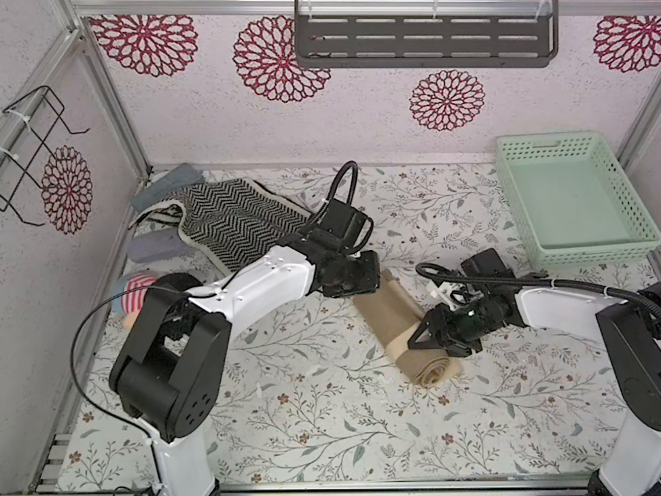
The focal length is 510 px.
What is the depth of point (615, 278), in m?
1.041
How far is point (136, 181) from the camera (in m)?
1.264
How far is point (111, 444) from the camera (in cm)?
83.4
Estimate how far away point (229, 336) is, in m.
0.501
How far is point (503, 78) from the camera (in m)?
1.103
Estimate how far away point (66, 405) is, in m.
0.912
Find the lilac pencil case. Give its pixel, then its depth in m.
(153, 245), 1.073 m
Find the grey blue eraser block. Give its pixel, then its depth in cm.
(185, 176), 118.6 cm
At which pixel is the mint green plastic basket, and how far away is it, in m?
(573, 201), 1.176 m
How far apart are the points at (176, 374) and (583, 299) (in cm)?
45.8
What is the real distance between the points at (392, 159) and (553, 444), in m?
0.717
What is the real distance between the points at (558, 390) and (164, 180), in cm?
94.3
